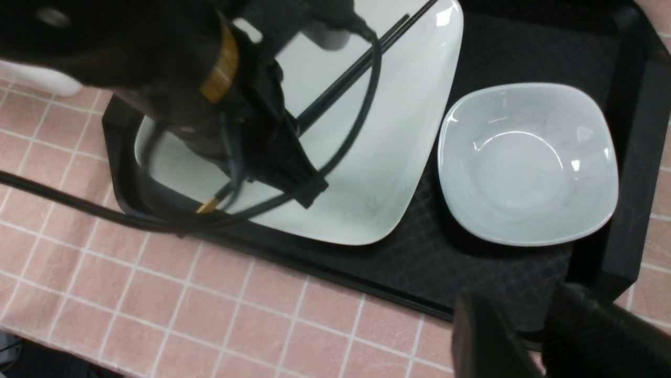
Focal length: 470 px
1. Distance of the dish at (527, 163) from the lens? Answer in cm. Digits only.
39.2
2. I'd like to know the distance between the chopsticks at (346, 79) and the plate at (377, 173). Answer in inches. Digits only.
3.6
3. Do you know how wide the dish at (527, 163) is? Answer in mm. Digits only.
131
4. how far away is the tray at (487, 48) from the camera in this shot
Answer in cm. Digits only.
42.3
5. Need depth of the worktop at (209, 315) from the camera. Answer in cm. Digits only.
40.1
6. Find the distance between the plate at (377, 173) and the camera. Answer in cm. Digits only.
39.9
